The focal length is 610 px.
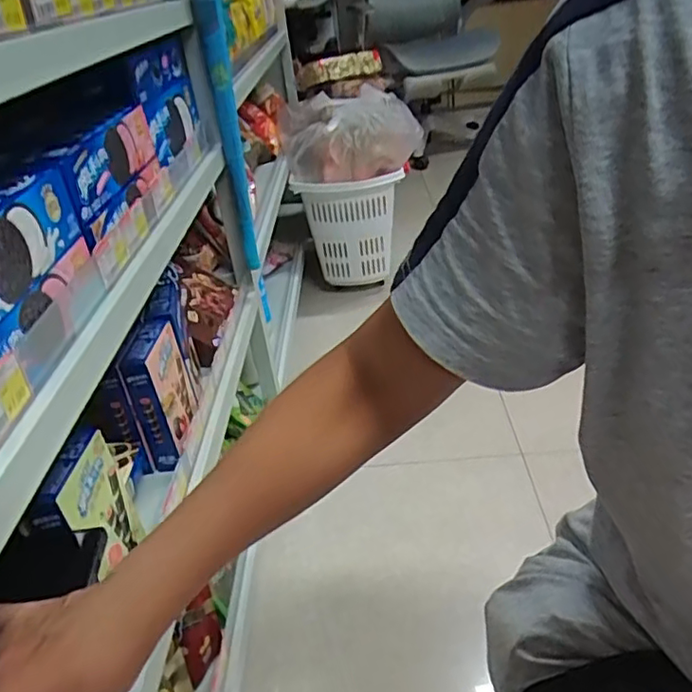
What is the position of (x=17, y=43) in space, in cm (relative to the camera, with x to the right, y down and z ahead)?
(-21.7, -20.0, 40.2)

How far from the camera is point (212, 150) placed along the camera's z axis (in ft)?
2.83

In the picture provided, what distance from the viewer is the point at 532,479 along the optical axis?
3.977ft

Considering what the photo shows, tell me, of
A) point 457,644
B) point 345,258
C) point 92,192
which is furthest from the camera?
point 345,258

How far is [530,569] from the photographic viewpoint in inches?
17.53

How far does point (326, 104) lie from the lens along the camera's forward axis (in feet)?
5.11

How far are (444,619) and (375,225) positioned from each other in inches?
41.56

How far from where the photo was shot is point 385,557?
105.1 cm

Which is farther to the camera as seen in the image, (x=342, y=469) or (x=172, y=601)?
(x=342, y=469)

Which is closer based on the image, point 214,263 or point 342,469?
point 342,469

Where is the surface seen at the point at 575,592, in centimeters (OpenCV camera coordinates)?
(15.0, 16.1, 39.8)

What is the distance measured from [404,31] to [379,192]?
1.21 meters

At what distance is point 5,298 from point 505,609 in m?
0.40

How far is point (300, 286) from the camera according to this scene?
1.80m

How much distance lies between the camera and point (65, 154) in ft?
1.62

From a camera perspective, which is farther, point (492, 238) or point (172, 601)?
point (172, 601)

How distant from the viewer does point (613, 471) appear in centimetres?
30.8

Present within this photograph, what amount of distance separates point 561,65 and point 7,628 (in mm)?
421

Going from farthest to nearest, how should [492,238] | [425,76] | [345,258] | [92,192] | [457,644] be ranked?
[425,76] > [345,258] > [457,644] > [92,192] > [492,238]

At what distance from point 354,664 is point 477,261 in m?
0.81

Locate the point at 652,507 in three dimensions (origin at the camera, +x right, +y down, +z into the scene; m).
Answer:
(0.142, 0.075, 0.283)

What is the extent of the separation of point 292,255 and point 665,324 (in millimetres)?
1609

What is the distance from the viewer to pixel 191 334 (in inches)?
33.57
